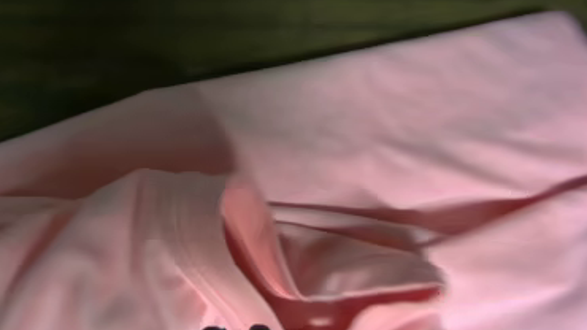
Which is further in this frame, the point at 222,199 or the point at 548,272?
the point at 548,272

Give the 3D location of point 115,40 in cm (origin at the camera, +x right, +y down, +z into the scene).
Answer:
(-7.3, -5.1, 20.5)

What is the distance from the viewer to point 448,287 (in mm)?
229

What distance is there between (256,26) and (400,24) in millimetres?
71

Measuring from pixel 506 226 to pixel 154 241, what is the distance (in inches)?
6.27

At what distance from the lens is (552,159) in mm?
258

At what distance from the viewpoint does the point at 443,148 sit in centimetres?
23.9

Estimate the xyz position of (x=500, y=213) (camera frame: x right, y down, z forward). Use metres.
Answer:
(0.094, 0.022, 0.248)

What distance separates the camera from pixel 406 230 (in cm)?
22.6

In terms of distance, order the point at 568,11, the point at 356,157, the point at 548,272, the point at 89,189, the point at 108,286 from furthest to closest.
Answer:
1. the point at 568,11
2. the point at 548,272
3. the point at 356,157
4. the point at 89,189
5. the point at 108,286

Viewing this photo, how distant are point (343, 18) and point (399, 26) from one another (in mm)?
28

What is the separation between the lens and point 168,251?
6.99 inches

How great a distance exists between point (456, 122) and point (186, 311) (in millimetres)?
148

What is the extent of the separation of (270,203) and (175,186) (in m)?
0.043

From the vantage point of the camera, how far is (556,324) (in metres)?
0.253

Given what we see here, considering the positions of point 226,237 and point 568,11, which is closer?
point 226,237

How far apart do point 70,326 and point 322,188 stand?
0.364ft

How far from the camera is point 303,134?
0.219 meters

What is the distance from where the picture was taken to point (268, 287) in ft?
0.630

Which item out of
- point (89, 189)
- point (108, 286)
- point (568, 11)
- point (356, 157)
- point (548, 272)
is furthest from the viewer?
point (568, 11)

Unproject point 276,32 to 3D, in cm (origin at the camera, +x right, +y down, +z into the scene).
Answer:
(-0.8, -5.8, 22.9)

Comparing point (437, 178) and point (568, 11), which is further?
point (568, 11)

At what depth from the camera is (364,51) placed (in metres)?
0.240
